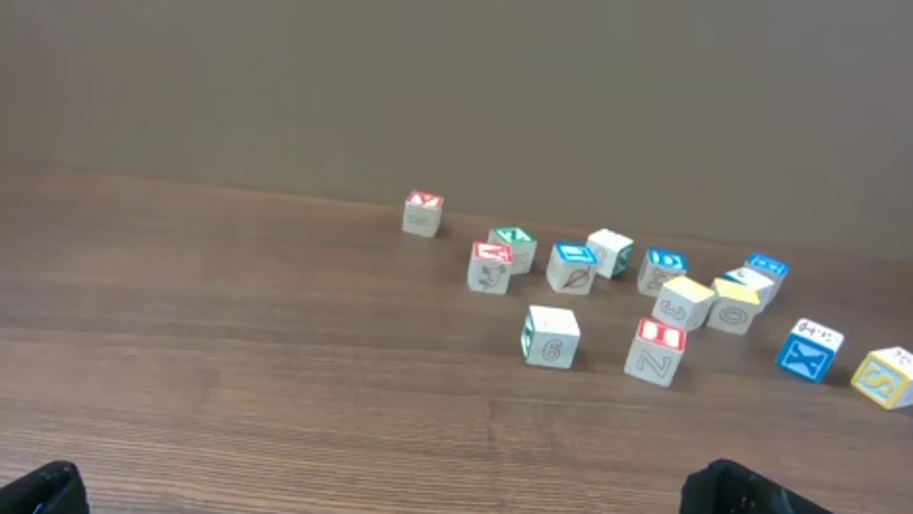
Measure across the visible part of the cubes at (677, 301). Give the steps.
Real span ≈ 3.8 cm
Edges: (659, 292), (706, 315)
Span in pixels = sqrt((706 - 659)^2 + (315 - 292)^2) = 52 px
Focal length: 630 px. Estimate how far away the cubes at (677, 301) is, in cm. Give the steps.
Distance = focal length * real span / span in pixels = 630 * 3.8 / 52 = 46.0 cm
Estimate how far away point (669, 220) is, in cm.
64.1
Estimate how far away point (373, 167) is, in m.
0.62
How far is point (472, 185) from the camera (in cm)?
62.6
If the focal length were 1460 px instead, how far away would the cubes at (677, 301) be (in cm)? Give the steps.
Distance = focal length * real span / span in pixels = 1460 * 3.8 / 52 = 106.7 cm
